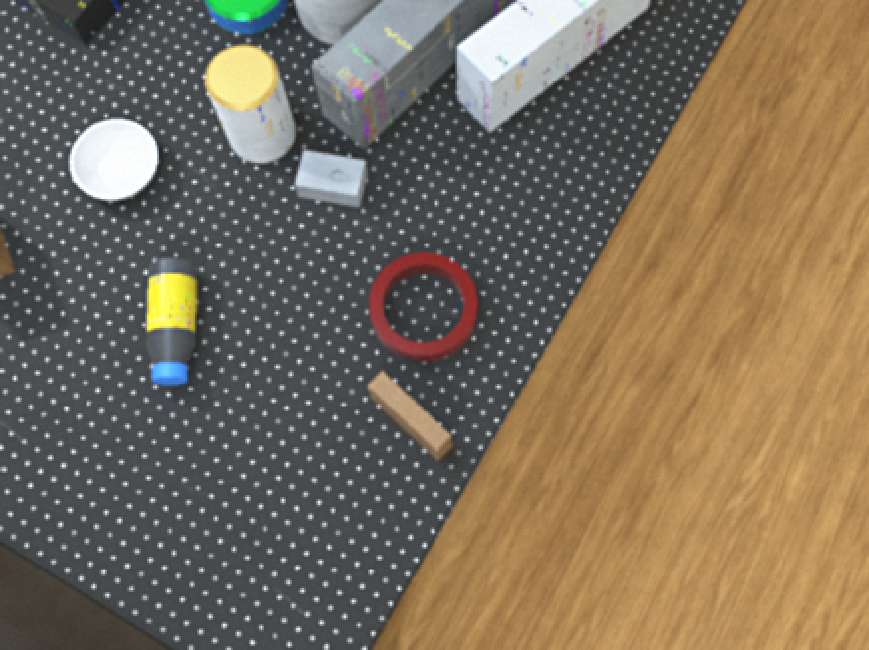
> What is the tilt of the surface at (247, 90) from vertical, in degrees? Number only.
89
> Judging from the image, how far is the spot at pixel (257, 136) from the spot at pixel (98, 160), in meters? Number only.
0.174
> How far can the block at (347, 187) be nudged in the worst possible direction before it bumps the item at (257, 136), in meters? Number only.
0.022
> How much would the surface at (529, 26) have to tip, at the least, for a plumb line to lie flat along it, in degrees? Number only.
90
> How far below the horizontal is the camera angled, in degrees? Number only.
73
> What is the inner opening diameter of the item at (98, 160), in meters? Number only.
0.077
